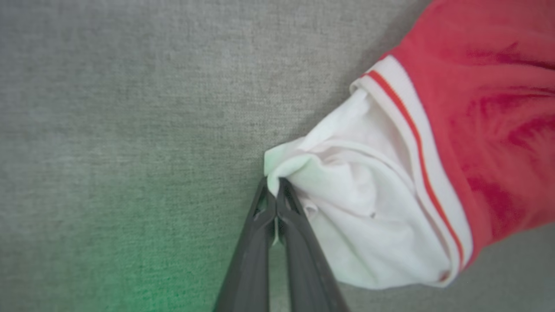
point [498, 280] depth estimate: 135 mm
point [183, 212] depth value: 85 mm
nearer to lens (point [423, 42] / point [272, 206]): Point [272, 206]
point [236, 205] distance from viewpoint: 90 mm
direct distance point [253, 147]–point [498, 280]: 196 mm
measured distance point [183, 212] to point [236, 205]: 21 mm
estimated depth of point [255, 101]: 93 mm
